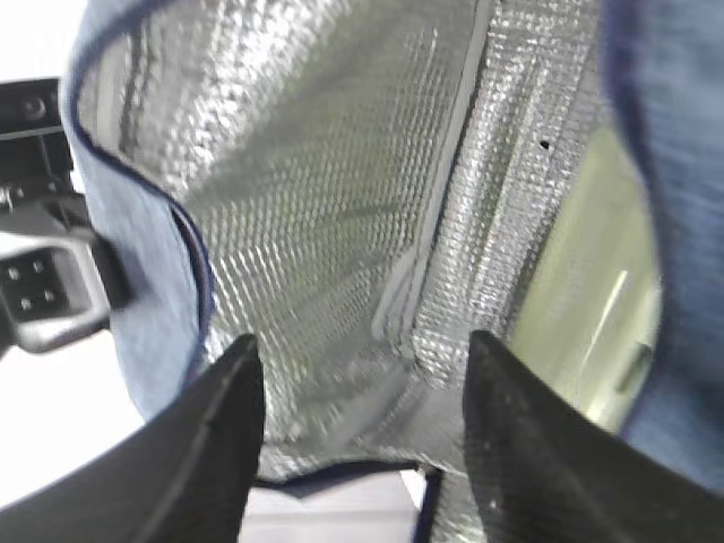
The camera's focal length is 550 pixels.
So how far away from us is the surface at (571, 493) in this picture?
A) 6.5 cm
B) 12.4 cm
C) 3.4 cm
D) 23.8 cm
A)
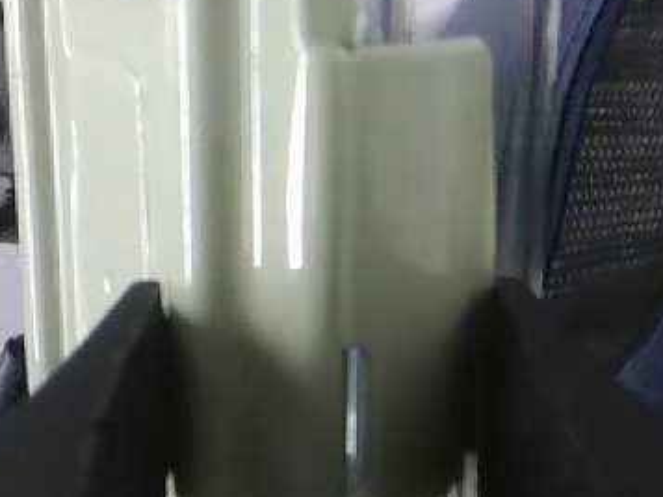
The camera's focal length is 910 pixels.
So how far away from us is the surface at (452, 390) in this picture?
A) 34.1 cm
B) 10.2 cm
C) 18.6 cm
B)
